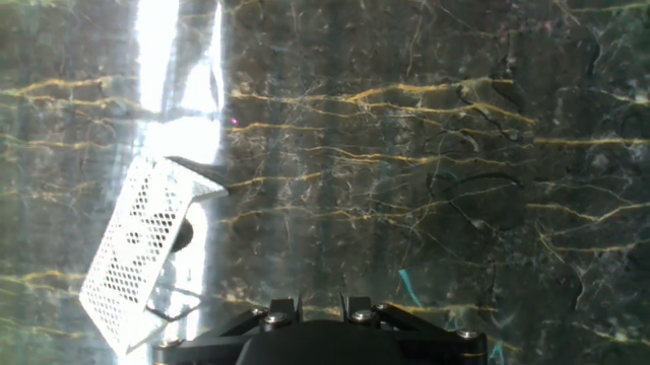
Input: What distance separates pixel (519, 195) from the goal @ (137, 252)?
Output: 9.7 in
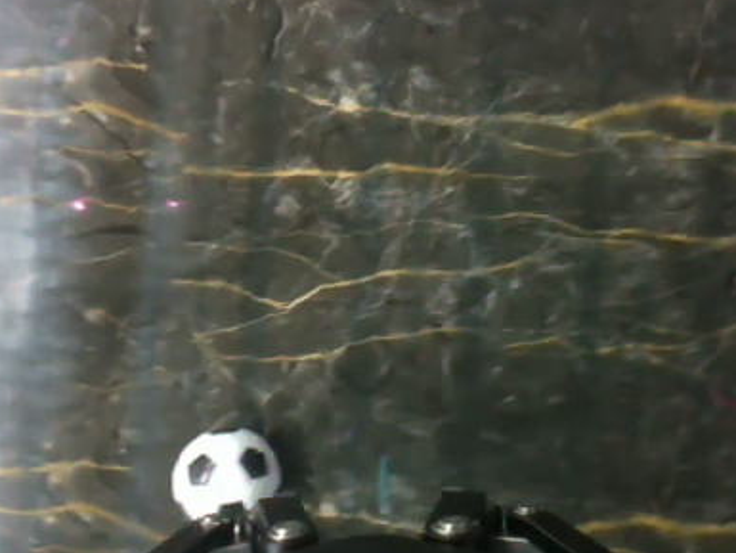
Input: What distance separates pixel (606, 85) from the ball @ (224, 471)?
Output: 7.3 in
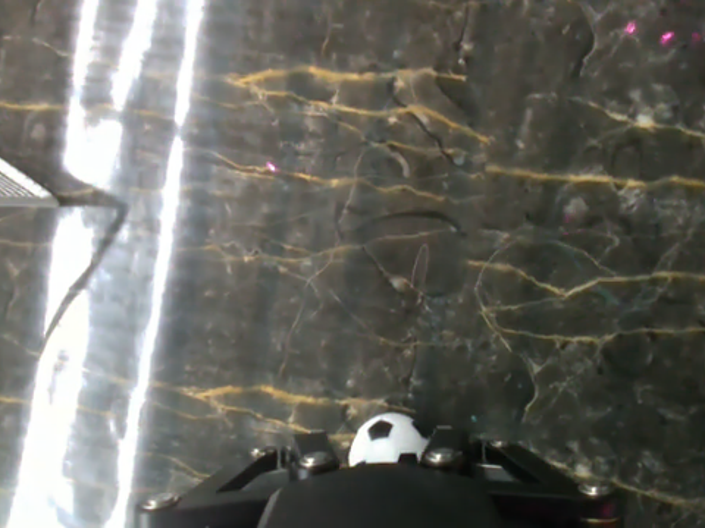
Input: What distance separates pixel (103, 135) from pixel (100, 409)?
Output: 5.3 in
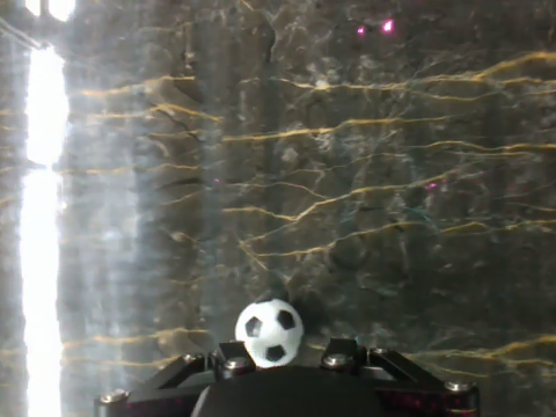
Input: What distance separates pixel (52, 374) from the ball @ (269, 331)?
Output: 6.1 in
